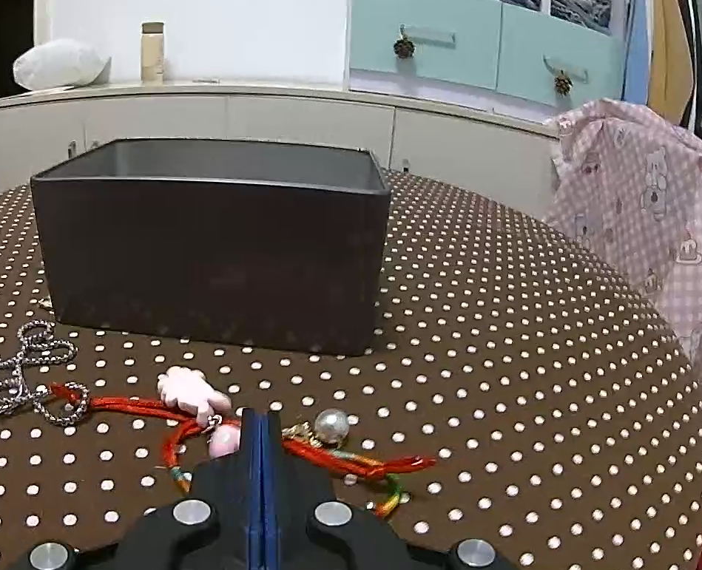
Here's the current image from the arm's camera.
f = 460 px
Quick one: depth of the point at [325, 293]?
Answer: Maybe 17 centimeters.
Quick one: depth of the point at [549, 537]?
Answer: Maybe 12 centimeters.
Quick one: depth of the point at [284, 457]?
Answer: Maybe 10 centimeters.
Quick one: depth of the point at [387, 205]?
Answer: Maybe 16 centimeters.
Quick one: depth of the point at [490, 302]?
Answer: Maybe 25 centimeters.
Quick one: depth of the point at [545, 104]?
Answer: Maybe 102 centimeters.
